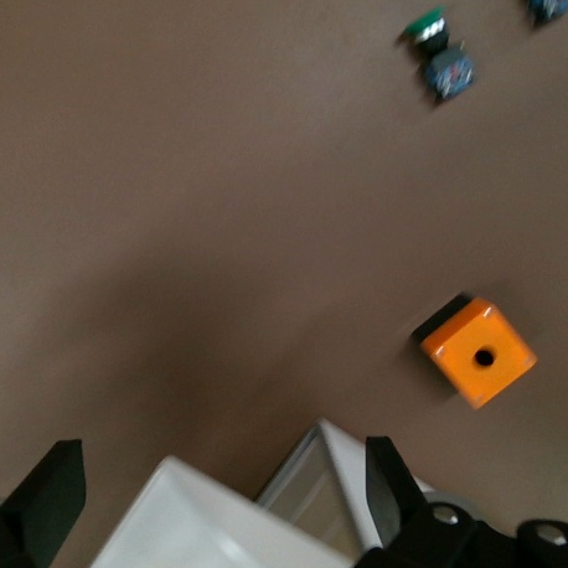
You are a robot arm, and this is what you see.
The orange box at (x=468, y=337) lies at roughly 46.5 cm from the camera.
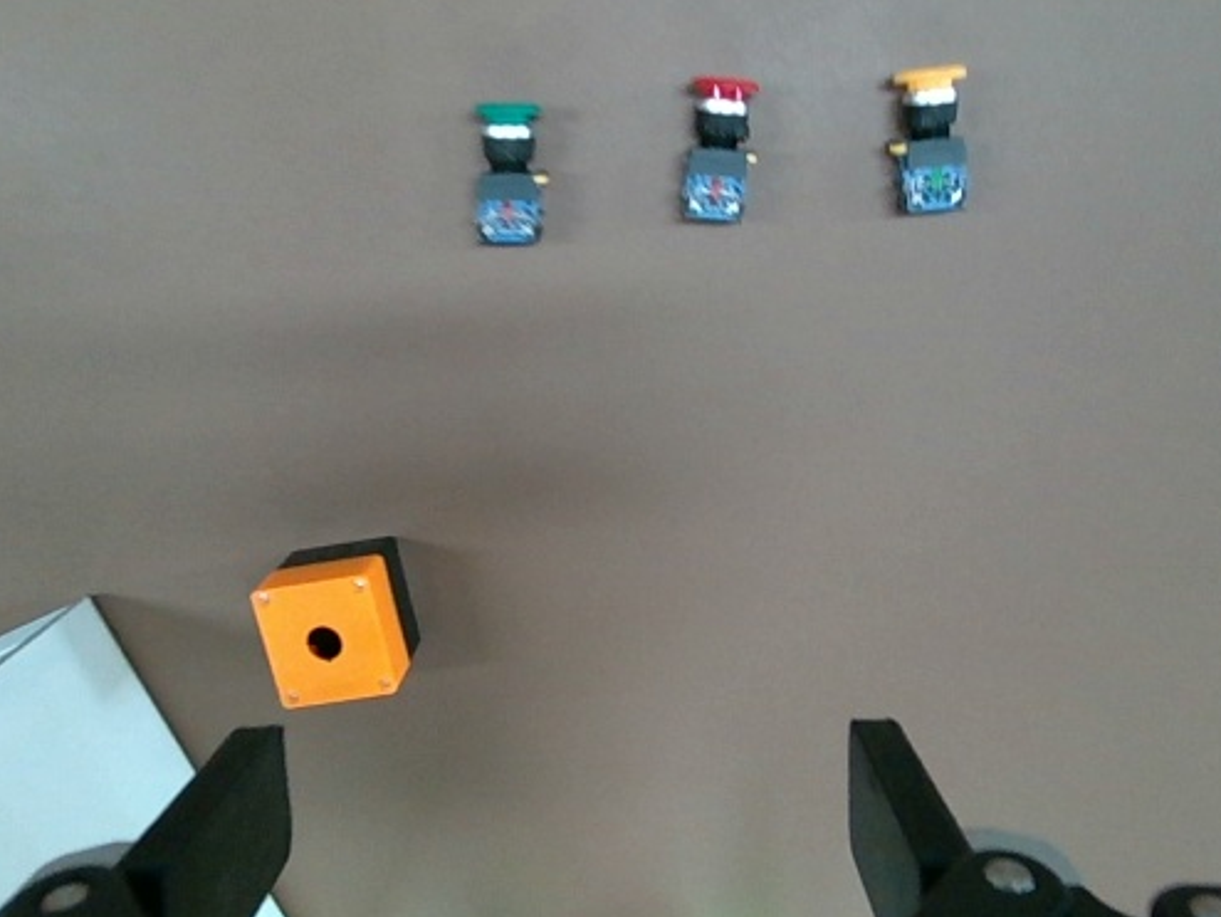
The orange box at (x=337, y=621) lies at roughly 56.6 cm from the camera.
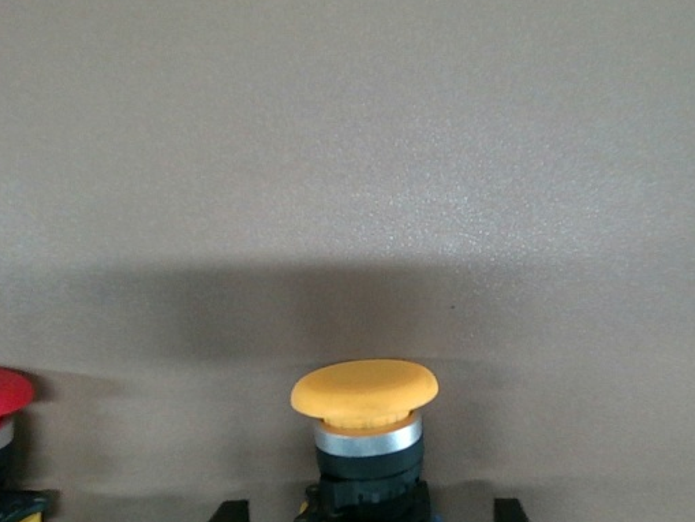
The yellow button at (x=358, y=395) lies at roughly 14.0 cm from the camera.
